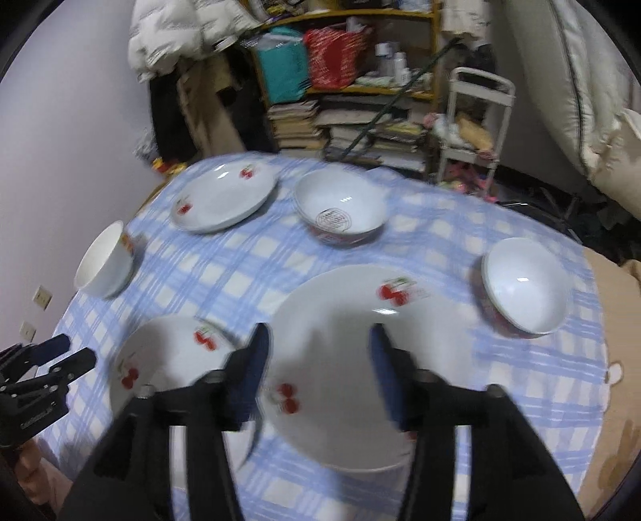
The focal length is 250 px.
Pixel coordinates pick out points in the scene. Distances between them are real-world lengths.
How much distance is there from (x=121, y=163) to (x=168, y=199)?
0.814 metres

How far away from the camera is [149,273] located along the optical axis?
0.303 meters

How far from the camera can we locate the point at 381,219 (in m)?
0.267

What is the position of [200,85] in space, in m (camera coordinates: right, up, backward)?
(-0.494, 0.751, -0.733)

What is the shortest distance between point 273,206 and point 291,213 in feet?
0.118

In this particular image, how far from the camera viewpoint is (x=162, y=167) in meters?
0.920

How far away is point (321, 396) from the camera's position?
196 mm

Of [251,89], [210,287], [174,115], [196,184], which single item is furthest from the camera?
[251,89]

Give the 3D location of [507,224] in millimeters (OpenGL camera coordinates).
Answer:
(280, 62, -287)

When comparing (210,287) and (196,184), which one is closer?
(210,287)

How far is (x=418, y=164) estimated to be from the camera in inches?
35.32

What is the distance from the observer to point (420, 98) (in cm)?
69.8

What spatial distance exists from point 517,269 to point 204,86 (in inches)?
45.66

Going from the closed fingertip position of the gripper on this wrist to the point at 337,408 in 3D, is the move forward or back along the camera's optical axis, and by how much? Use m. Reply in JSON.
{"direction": "forward", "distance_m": 0.060}

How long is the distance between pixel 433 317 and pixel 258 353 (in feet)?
0.569

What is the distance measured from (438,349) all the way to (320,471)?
151 mm

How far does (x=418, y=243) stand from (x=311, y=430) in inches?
9.00

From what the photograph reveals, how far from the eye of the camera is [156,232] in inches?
14.13

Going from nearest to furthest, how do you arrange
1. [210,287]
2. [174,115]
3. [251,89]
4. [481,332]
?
[481,332] → [210,287] → [174,115] → [251,89]

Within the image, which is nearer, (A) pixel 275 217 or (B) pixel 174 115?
(A) pixel 275 217

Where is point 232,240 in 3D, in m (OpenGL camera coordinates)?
(-0.117, 0.035, -0.319)

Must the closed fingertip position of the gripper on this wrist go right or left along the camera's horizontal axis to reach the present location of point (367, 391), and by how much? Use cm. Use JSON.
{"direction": "right", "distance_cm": 4.0}

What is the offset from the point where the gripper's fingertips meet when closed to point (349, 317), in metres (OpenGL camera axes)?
(0.028, -0.013, -0.105)

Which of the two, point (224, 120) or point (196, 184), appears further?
point (224, 120)

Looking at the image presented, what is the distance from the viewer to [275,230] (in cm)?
31.1

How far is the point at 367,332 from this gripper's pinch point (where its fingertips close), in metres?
0.108

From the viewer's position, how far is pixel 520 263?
0.210 metres
